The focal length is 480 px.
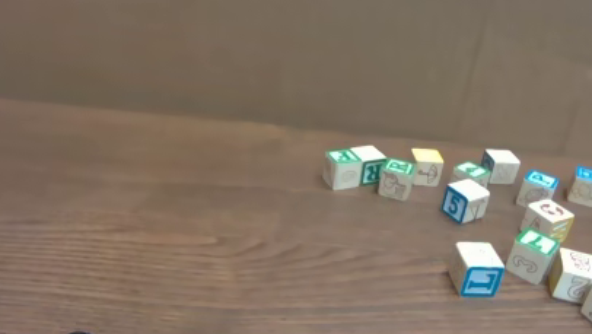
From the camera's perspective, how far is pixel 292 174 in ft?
1.67

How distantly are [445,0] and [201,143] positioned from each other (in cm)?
32.7

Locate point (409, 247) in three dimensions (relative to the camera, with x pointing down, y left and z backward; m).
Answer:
(0.070, -0.099, -0.405)

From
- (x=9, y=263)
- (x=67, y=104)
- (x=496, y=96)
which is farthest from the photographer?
(x=67, y=104)

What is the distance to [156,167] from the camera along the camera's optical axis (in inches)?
19.78

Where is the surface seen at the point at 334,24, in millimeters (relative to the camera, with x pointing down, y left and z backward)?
(-172, -48, -580)

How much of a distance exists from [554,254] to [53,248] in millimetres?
396

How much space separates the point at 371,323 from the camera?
324 millimetres

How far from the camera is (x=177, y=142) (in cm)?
55.9

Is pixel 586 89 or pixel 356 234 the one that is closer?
pixel 356 234

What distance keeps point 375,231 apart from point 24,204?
0.31 m

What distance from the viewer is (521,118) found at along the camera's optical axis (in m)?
0.60

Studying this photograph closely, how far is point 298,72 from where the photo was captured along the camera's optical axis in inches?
24.18

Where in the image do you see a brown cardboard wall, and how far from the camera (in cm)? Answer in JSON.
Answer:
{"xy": [302, 18], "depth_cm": 58.2}

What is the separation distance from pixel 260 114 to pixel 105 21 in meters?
0.22

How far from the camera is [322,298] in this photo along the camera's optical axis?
1.129ft

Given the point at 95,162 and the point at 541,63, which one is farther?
the point at 541,63

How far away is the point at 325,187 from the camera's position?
48.8cm
